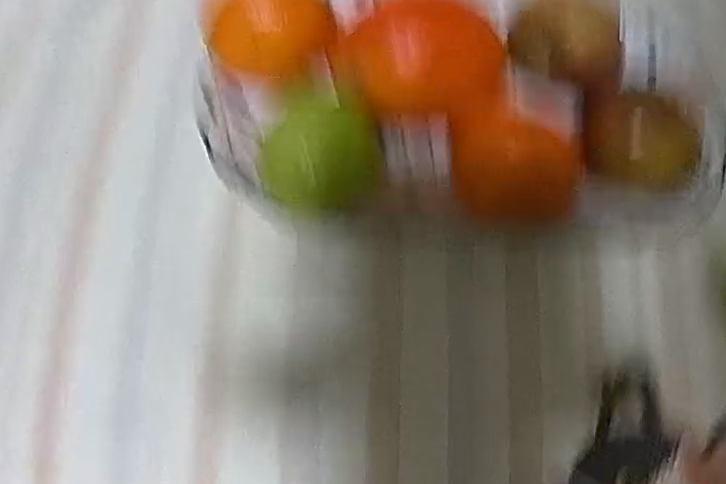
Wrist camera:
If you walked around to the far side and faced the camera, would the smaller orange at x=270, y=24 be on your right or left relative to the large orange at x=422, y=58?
right
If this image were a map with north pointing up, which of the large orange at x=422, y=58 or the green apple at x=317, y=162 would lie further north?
the large orange
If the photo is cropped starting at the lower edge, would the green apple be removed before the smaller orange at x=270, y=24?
yes
